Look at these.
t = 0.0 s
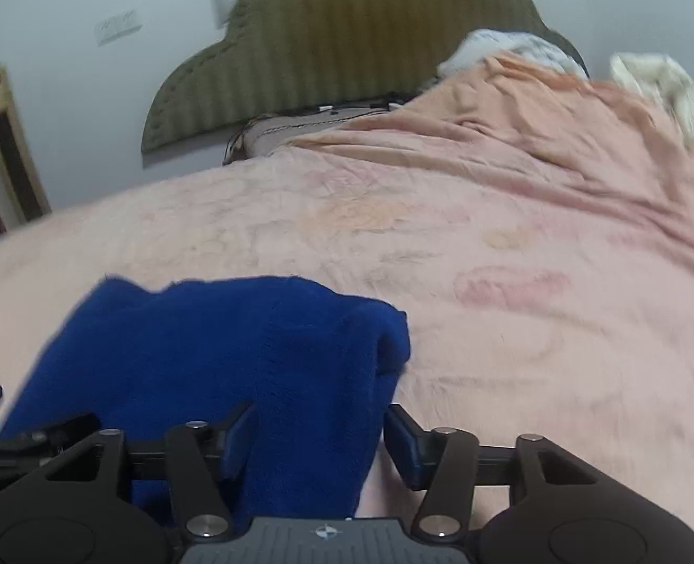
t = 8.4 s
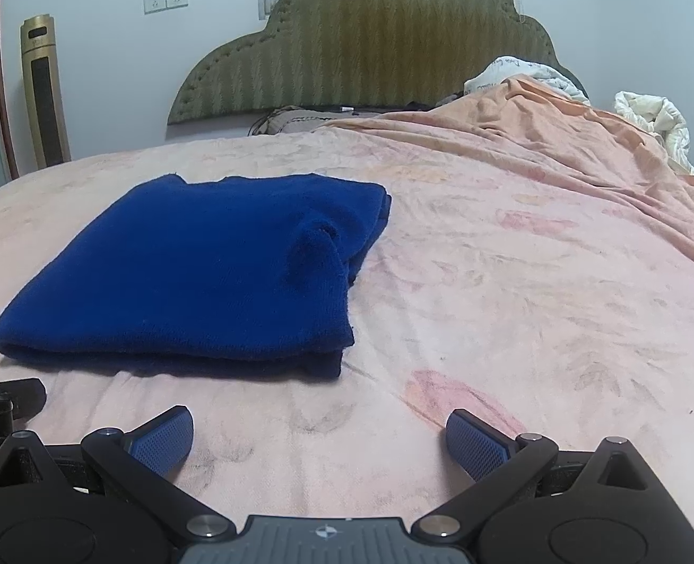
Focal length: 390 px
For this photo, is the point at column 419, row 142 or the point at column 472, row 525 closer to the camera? The point at column 472, row 525.
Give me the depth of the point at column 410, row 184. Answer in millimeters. 413 mm.
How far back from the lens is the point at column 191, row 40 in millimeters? 1208 mm.
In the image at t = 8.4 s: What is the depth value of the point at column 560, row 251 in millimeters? 284 mm.
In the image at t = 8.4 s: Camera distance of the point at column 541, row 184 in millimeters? 438 mm.
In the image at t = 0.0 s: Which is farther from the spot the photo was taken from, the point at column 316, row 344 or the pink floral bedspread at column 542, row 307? The pink floral bedspread at column 542, row 307.
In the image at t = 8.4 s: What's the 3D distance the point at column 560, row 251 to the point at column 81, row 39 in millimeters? 1678 mm.
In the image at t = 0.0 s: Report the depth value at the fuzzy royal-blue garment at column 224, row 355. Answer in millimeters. 180 mm.
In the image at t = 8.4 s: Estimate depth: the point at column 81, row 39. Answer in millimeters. 1046 mm.
